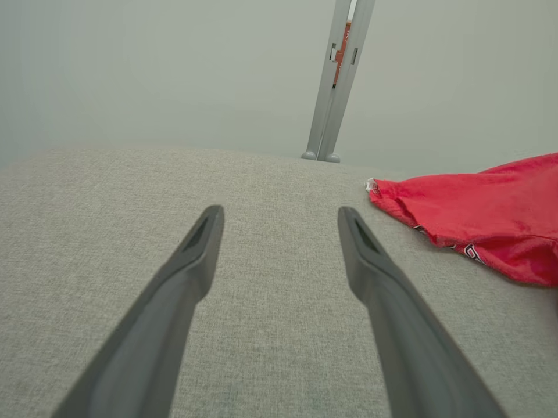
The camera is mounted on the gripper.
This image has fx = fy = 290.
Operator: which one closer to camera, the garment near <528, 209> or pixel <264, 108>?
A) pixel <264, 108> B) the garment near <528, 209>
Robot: B)
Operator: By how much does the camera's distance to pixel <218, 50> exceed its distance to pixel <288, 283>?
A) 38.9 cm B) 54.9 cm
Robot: A)
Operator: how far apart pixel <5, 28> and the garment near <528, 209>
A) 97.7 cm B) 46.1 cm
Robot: A)
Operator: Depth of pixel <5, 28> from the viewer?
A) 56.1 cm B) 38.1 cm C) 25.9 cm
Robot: A)
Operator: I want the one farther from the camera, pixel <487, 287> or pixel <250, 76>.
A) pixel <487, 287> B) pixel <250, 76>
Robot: B)
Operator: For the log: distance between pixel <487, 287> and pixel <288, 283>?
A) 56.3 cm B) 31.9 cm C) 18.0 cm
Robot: C)
